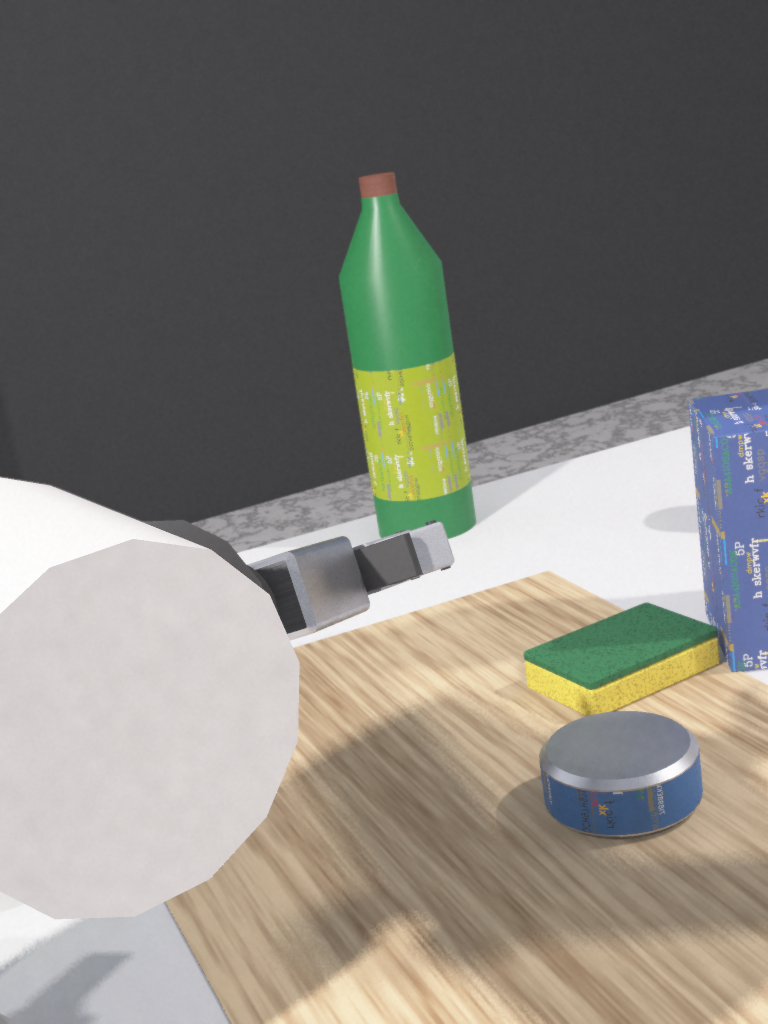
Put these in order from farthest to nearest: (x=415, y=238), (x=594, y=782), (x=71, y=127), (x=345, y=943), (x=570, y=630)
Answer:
(x=71, y=127)
(x=415, y=238)
(x=570, y=630)
(x=594, y=782)
(x=345, y=943)

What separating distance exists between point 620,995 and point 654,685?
29.3cm

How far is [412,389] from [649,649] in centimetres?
38.0

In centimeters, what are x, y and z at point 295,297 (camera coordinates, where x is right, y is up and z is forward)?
(-23.1, 55.9, 366.9)

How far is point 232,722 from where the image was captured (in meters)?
0.408

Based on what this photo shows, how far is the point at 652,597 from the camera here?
1033 millimetres

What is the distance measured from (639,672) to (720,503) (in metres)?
0.115

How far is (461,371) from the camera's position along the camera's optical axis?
12.934 feet

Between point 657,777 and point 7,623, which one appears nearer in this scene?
point 7,623

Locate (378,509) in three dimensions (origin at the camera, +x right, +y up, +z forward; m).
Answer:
(-0.005, 0.002, 1.240)

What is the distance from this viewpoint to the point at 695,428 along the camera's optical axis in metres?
0.919

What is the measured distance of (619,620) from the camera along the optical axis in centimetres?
93.3

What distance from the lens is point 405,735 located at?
878mm

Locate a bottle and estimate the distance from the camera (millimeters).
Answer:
[404, 369], 1175 millimeters

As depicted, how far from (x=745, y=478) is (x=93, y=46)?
9.263 ft

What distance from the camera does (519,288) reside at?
397.2 cm

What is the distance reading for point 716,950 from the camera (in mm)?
632

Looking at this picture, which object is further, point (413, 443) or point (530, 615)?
point (413, 443)
